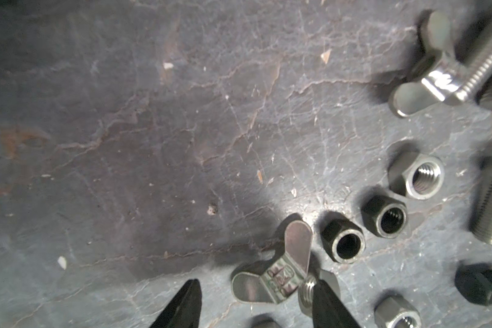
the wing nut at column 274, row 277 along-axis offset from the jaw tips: 0.012 meters.
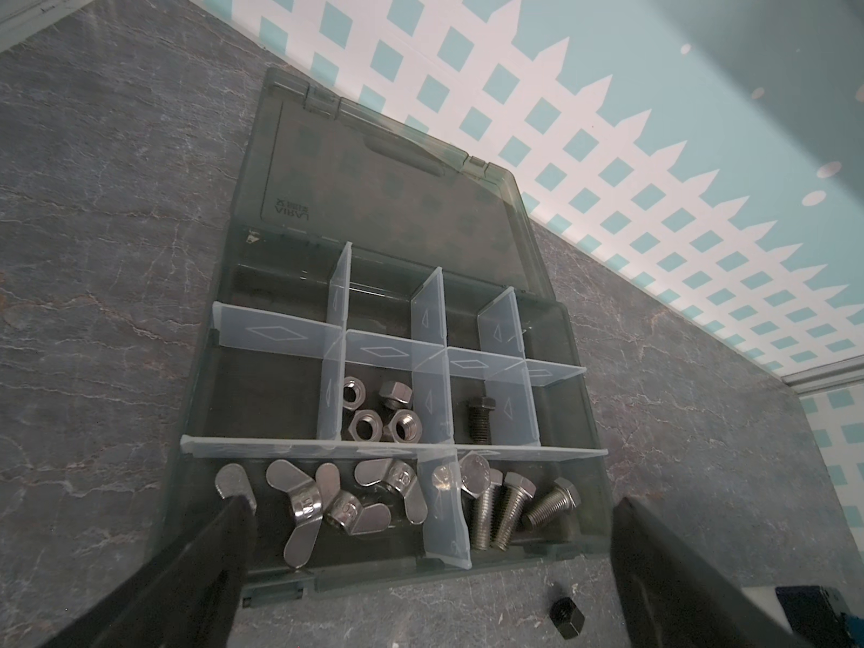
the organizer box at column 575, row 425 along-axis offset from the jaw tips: 0.182 meters.
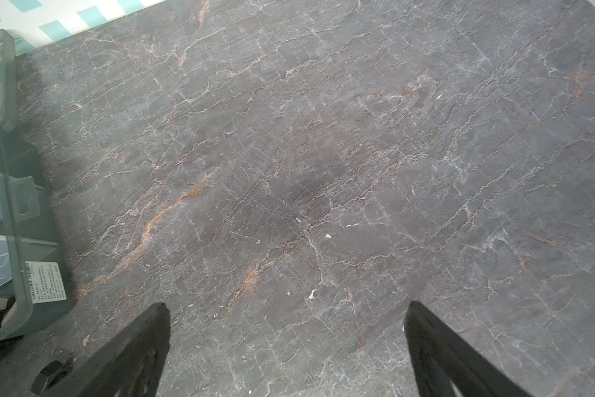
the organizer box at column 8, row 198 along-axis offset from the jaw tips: 0.125 meters.
